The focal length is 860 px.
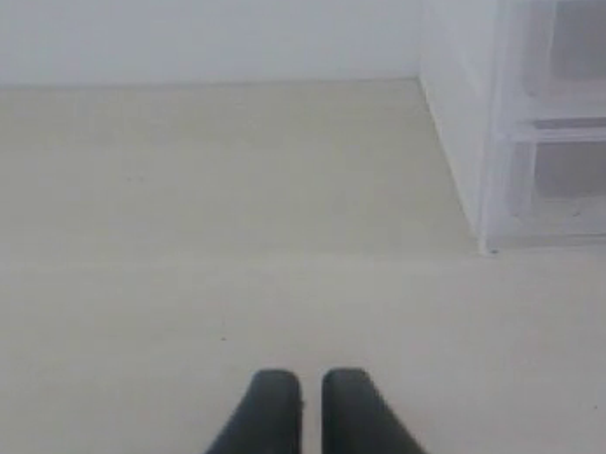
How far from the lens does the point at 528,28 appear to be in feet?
1.368

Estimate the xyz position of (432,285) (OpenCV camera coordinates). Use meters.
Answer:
(0.068, 0.031, 0.450)

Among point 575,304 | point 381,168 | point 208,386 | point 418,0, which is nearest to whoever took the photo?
point 208,386

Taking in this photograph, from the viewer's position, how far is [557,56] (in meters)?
0.430

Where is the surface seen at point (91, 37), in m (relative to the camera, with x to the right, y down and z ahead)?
(-0.160, -0.143, 0.656)

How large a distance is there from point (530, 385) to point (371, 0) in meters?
0.355

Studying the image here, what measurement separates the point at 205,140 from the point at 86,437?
280 millimetres

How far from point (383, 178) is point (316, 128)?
87 mm

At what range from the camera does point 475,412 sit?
1.218 feet

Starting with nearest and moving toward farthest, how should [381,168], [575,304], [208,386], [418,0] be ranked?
[208,386], [575,304], [381,168], [418,0]

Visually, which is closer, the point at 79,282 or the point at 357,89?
the point at 79,282

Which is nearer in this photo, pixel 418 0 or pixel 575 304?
pixel 575 304

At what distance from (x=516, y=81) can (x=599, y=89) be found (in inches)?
1.80

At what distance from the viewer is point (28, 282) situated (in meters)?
0.463

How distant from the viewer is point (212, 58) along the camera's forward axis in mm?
666

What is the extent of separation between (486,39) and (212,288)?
19.2 centimetres

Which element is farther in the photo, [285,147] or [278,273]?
[285,147]

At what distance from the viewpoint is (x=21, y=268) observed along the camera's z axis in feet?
1.557

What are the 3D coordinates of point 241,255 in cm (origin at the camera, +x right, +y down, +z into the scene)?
(-3.4, 1.6, 47.8)

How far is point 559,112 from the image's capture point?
1.436ft

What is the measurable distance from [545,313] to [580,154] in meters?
0.089

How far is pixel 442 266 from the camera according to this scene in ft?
1.525

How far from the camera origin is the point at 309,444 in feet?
0.357
